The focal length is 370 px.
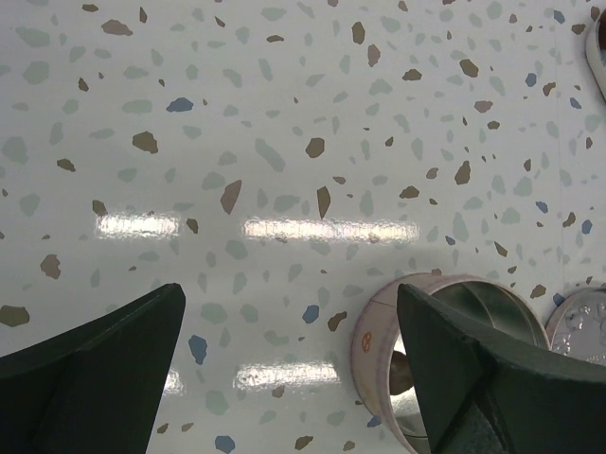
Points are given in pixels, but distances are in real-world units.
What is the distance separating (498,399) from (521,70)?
1.265 ft

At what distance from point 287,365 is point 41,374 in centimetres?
23.3

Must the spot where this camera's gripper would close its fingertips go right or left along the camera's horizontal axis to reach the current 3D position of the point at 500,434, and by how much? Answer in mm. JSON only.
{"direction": "right", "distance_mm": 46}

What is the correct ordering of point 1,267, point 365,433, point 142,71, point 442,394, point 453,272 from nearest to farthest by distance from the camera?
point 442,394 → point 1,267 → point 142,71 → point 365,433 → point 453,272

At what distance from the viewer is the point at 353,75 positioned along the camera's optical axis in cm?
31.6

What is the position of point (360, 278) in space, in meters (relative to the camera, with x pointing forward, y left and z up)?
(0.305, -0.042, -0.040)

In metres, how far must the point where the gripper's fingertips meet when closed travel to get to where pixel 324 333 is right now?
0.16

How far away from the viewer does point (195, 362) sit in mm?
270

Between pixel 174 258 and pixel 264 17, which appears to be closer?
pixel 174 258

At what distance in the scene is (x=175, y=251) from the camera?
0.894 feet

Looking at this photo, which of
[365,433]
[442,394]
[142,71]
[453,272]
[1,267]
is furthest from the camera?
[453,272]

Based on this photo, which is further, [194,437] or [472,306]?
[472,306]

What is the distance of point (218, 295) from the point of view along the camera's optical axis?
0.28m

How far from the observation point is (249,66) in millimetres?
295

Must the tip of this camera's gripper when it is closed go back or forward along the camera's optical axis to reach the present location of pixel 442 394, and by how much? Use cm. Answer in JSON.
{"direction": "back", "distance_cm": 4.8}

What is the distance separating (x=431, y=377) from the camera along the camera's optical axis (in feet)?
0.36

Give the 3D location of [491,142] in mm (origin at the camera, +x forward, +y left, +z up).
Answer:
(346, -172, 83)

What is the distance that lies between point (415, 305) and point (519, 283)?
27.2 cm

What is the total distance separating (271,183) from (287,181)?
0.043 ft

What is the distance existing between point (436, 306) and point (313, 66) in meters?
0.26

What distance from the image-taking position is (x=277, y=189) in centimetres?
29.4

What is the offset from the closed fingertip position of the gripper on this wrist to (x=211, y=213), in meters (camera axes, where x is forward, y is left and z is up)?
(0.132, 0.066, 0.037)

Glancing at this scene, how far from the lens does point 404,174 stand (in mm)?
321

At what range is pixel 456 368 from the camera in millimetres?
91

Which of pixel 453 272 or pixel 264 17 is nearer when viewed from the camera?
pixel 264 17

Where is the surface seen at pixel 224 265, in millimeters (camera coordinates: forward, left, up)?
(280, 64, -27)
